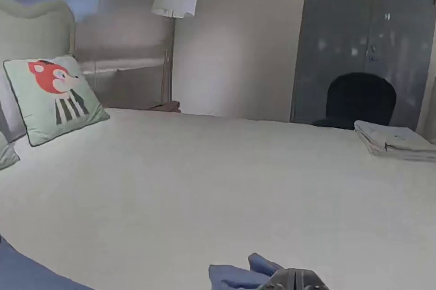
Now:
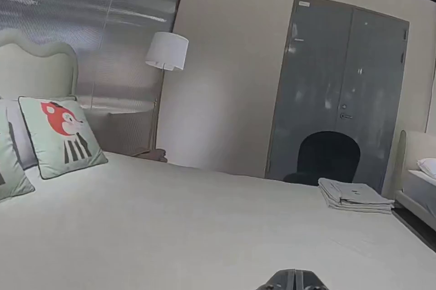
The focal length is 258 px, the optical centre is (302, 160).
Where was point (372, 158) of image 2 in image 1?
[404, 104]
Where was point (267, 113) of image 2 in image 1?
[289, 58]
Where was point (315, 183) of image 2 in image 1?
[350, 126]
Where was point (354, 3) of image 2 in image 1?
out of view
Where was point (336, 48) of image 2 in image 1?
out of view
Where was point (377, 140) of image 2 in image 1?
[408, 86]
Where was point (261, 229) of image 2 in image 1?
[292, 183]
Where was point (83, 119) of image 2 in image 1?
[78, 74]
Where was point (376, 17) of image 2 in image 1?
out of view
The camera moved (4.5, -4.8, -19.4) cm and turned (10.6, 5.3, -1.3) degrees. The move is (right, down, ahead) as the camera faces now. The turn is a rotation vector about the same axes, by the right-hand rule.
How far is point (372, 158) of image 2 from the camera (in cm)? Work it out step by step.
In image 1: (404, 104)
Lens distortion: too large to triangulate
Depth: about 305.4 cm
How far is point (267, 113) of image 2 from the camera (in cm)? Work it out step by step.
In image 1: (289, 58)
Lens distortion: too large to triangulate
Depth: about 284.8 cm
